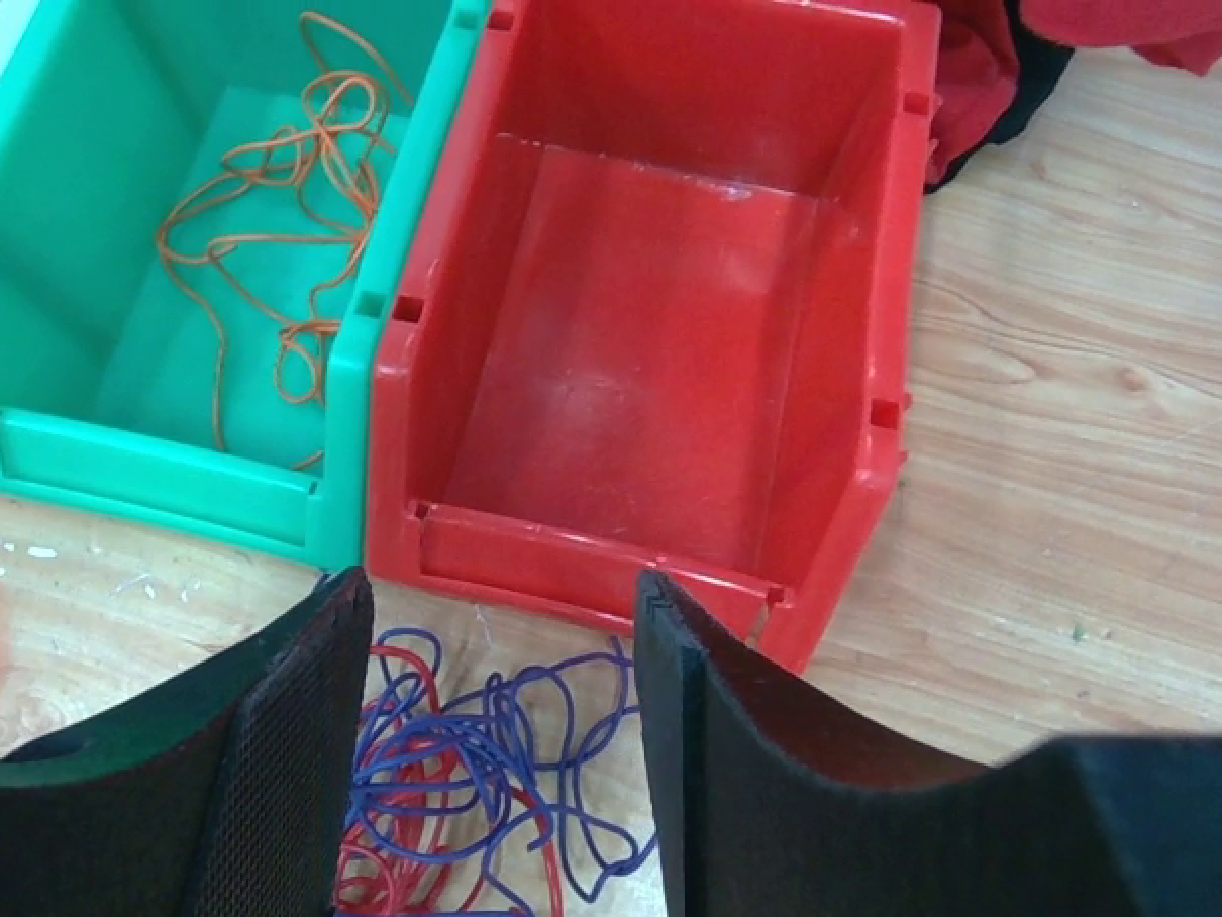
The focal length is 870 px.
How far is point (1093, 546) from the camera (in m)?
0.266
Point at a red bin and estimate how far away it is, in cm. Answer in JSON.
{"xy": [639, 368], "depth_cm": 28.4}
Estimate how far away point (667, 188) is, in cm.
30.4
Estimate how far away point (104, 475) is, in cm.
23.9
